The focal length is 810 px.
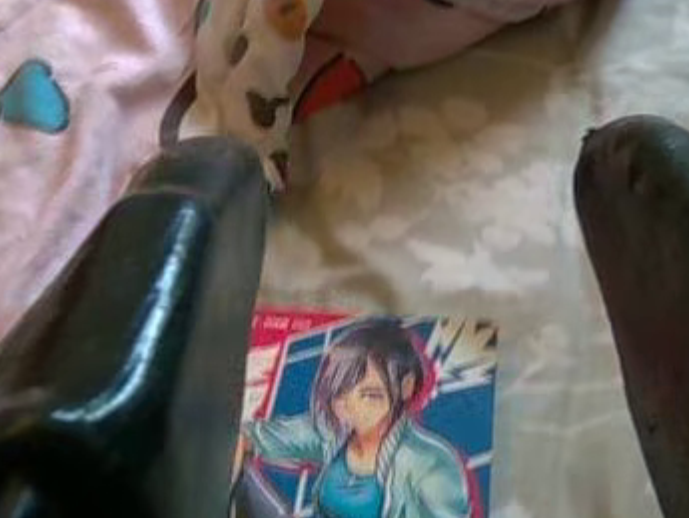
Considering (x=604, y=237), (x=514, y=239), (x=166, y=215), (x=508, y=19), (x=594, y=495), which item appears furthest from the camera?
(x=508, y=19)

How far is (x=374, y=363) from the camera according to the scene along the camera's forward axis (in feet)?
1.169

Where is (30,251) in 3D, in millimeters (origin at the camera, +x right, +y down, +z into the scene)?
(-145, -4, 381)

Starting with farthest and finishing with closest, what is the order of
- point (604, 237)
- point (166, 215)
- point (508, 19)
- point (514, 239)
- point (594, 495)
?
point (508, 19)
point (514, 239)
point (594, 495)
point (604, 237)
point (166, 215)

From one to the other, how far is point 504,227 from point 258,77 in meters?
0.150

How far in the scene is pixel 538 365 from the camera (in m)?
0.364

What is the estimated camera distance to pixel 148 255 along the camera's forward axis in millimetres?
67

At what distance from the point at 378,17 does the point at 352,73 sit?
0.036 m

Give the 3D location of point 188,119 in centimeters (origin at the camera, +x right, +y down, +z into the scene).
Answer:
(-8.3, -7.4, 43.1)

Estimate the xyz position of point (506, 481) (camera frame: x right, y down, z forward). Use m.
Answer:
(0.067, 0.093, 0.330)

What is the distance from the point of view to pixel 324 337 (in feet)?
1.202

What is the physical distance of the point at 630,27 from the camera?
1.733 ft

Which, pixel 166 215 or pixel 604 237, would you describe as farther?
pixel 604 237

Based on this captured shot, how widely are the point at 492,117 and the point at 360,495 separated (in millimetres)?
250

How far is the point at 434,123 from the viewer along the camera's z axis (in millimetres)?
470

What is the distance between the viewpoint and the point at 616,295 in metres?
0.090

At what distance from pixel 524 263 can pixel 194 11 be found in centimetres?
23.7

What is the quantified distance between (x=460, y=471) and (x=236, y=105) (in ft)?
0.724

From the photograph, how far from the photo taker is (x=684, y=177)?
7.2 cm

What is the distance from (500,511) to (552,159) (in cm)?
21.3

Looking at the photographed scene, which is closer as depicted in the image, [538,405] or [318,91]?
[538,405]

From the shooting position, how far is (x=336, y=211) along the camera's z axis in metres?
0.428

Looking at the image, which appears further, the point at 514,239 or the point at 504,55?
the point at 504,55
